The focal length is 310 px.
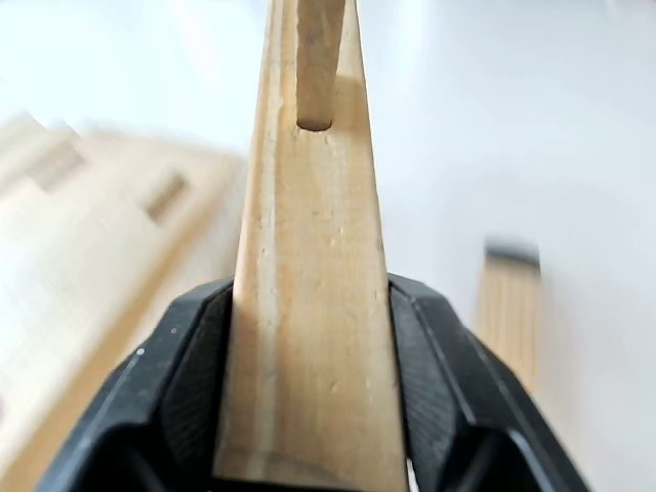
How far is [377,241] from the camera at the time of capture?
0.298ft

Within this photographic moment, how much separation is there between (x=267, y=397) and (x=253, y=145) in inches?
3.09

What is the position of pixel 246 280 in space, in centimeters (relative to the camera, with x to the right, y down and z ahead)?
(-2.0, 0.4, 8.2)

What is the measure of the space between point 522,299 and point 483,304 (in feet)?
0.062

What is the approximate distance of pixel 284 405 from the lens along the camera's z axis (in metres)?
0.068

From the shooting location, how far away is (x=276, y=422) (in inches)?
2.60

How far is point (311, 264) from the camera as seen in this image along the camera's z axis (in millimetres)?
86

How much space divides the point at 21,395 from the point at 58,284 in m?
0.049

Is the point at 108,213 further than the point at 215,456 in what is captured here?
Yes

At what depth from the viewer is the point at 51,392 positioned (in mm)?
113

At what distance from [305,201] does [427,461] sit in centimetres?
7.2

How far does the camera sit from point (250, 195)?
0.097 m

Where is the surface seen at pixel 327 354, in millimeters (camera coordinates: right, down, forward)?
(1, 22, 74)

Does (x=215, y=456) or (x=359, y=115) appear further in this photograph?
(x=359, y=115)

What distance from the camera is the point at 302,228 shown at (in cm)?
9.1

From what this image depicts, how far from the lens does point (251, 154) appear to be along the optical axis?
104 mm

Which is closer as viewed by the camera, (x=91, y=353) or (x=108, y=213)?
(x=91, y=353)

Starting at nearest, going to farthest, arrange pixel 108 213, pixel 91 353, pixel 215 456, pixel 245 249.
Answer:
1. pixel 215 456
2. pixel 245 249
3. pixel 91 353
4. pixel 108 213

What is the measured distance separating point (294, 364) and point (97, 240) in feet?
0.458

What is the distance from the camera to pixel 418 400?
0.064 meters

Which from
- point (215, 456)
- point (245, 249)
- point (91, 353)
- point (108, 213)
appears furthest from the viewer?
point (108, 213)

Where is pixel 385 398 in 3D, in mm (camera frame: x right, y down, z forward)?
(14, 31, 71)

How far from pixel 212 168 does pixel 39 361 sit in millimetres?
122
